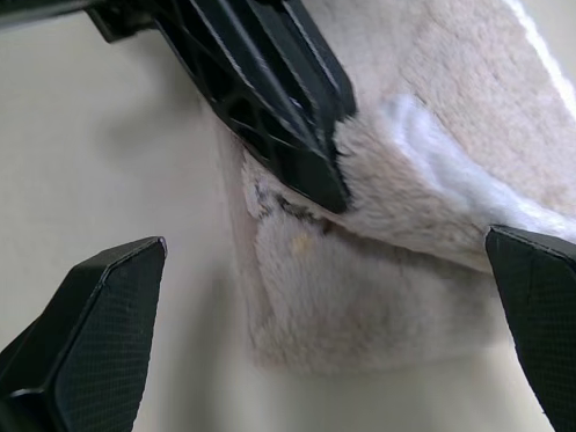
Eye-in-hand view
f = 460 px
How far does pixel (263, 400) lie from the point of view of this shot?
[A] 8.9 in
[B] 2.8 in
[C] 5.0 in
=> C
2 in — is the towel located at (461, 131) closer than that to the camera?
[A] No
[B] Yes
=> A
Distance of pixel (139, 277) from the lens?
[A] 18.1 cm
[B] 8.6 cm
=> B
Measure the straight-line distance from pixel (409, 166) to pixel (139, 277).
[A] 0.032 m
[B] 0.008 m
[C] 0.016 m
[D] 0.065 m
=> D
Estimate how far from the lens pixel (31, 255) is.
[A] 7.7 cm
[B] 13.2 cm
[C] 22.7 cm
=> B
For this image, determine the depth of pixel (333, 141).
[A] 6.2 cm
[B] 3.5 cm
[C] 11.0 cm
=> C
